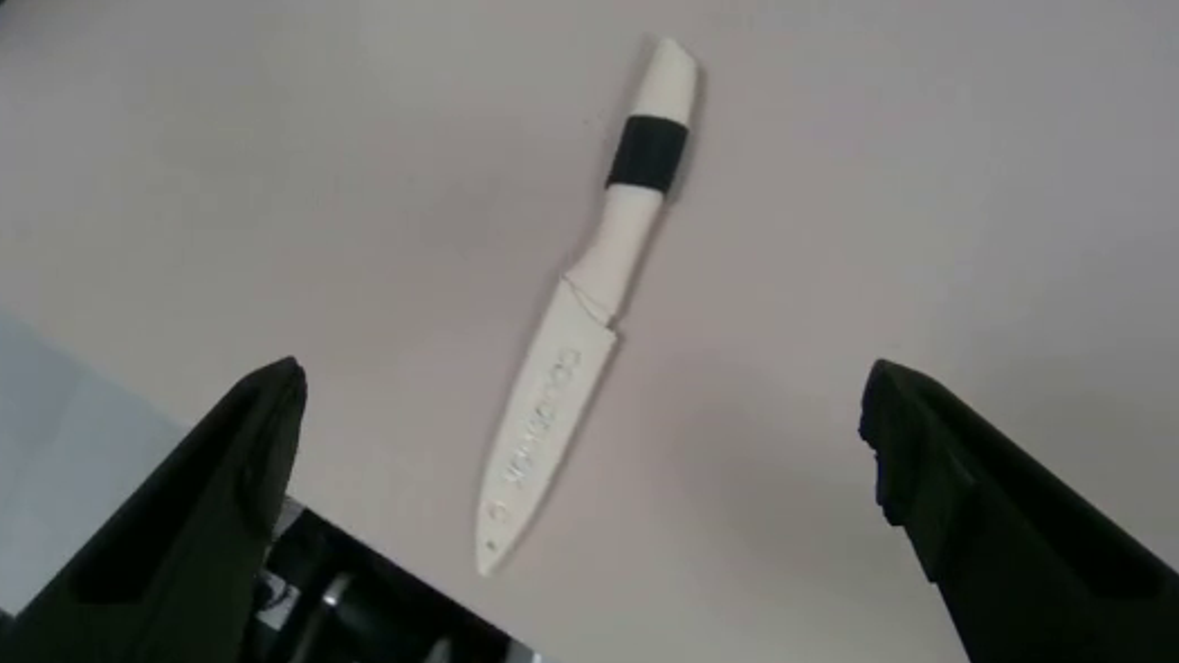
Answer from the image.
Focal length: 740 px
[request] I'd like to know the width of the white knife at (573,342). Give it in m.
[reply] 0.022 m
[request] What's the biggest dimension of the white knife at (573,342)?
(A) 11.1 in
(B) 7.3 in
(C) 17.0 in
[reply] B
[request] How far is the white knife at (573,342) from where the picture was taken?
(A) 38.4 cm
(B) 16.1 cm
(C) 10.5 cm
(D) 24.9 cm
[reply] D
